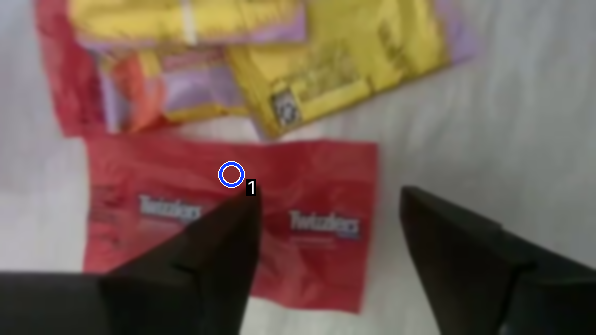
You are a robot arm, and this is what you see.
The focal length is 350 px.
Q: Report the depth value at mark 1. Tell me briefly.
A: I'd estimate 5.0 in.
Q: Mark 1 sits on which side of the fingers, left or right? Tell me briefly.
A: The answer is left.
